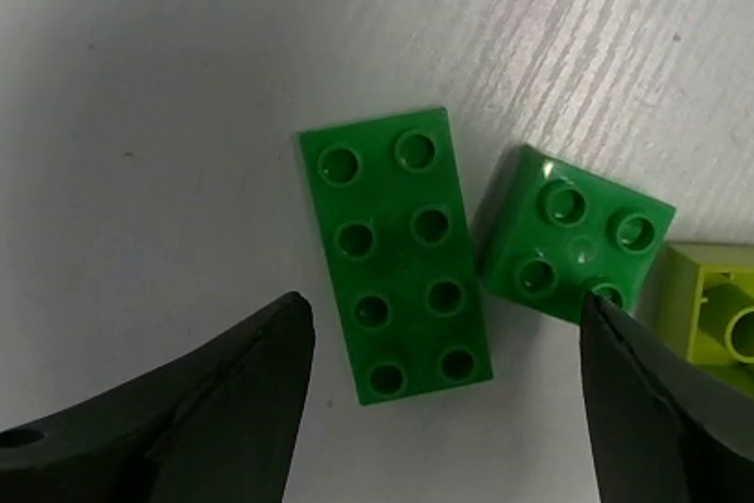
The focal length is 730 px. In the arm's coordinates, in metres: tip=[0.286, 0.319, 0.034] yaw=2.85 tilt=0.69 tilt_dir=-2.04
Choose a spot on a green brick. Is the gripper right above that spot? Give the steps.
Green brick: pixel (382, 174)
Spot straight below the gripper: (439, 296)
Offset right in the image ~ -0.012 m
Offset up in the image ~ 0.028 m
Image right, in the arm's axes = (cos(yaw), sin(yaw)) = (cos(2.85), sin(2.85)) = (-0.958, 0.287)
Image up, in the arm's axes = (-sin(yaw), cos(yaw)) = (-0.287, -0.958)
Move = offset right * image right + offset up * image up = -0.012 * (-0.958, 0.287) + 0.028 * (-0.287, -0.958) = (0.003, -0.030) m
New position = tip + move = (0.286, 0.319) + (0.003, -0.030) = (0.289, 0.289) m
Length of the move = sqrt(0.003**2 + (-0.030)**2) = 0.030 m
Lined up (within 0.02 m)? 0.030 >= 0.02, so no
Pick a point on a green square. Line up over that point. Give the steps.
Green square: pixel (745, 310)
Spot straight below the gripper: (439, 296)
Offset right in the image ~ 0.065 m
Offset up in the image ~ -0.001 m
Image right, in the arm's axes = (cos(yaw), sin(yaw)) = (cos(2.85), sin(2.85)) = (-0.958, 0.287)
Image up, in the arm's axes = (-sin(yaw), cos(yaw)) = (-0.287, -0.958)
Move = offset right * image right + offset up * image up = 0.065 * (-0.958, 0.287) + (-0.001) * (-0.287, -0.958) = (-0.062, 0.020) m
New position = tip + move = (0.286, 0.319) + (-0.062, 0.020) = (0.224, 0.339) m
Length of the move = sqrt((-0.062)**2 + 0.020**2) = 0.065 m
Lined up before moving (within 0.02 m)? 0.065 >= 0.02, so no
